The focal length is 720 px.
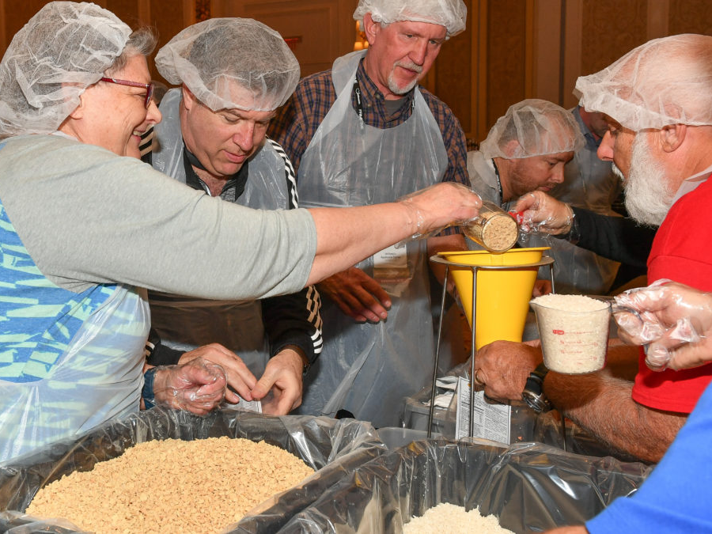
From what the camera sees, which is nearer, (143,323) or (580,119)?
(143,323)

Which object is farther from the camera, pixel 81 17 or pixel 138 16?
pixel 138 16

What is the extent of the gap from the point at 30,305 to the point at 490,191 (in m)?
1.95

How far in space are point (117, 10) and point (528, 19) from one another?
343 cm

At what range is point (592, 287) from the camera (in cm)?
311

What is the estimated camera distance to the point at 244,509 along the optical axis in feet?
3.48

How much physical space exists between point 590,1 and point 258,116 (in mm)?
3730

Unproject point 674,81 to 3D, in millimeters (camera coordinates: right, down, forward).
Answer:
(570, -332, 1296)

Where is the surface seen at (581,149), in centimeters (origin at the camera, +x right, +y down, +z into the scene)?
(95, -49, 304)

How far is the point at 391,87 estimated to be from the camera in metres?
2.19

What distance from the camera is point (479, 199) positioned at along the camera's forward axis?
1.40 m

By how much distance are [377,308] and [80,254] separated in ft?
4.24

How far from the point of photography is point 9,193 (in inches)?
40.6

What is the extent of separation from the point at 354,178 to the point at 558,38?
322cm

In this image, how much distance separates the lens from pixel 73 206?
0.99m

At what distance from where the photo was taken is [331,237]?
1137 millimetres

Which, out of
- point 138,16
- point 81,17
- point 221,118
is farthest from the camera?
point 138,16

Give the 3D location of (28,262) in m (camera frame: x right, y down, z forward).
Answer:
(-0.48, -0.01, 1.05)

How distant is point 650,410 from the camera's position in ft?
4.16

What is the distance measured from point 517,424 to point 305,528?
2.79ft

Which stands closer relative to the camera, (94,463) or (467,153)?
(94,463)

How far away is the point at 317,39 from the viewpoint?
579 centimetres

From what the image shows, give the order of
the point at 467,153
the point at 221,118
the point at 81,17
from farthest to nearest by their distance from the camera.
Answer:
the point at 467,153, the point at 221,118, the point at 81,17
